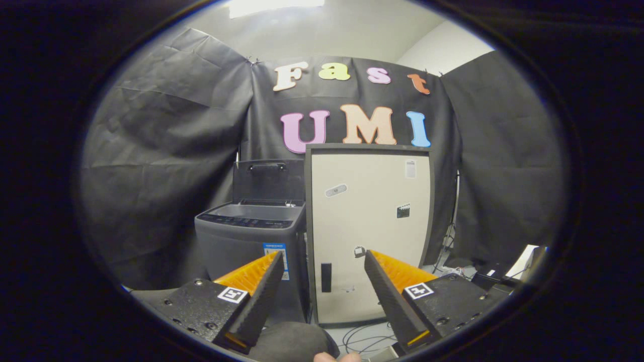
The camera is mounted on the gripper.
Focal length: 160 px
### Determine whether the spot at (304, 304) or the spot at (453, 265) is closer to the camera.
The spot at (304, 304)

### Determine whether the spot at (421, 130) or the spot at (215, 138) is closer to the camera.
The spot at (215, 138)

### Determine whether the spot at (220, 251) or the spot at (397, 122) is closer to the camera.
The spot at (220, 251)

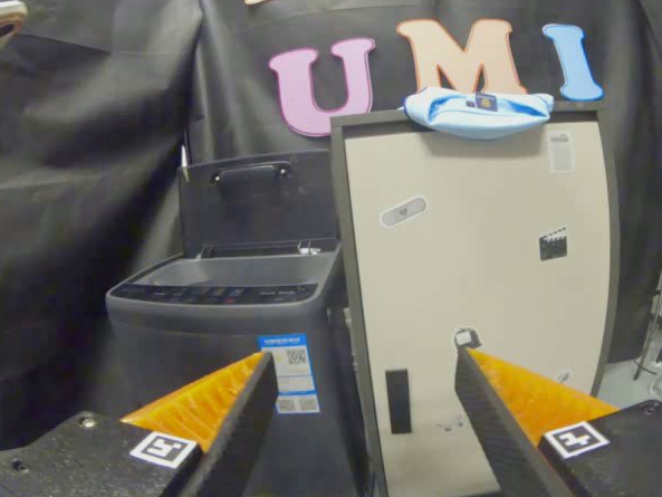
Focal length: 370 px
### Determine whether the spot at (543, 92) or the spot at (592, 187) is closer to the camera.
The spot at (592, 187)

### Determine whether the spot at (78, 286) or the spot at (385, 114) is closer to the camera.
The spot at (385, 114)

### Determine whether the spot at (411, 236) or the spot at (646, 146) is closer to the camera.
The spot at (411, 236)

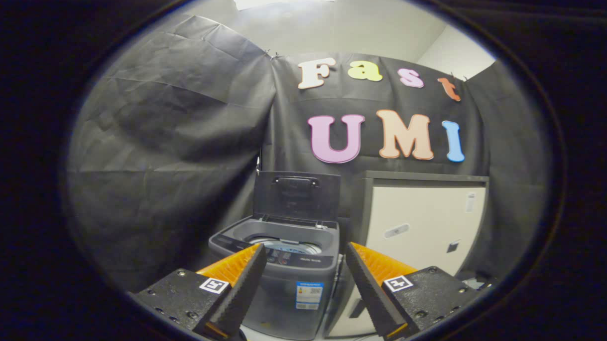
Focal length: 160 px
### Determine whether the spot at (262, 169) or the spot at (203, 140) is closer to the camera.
The spot at (203, 140)

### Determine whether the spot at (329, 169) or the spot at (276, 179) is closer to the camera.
The spot at (276, 179)

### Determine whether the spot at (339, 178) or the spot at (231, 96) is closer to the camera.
The spot at (339, 178)

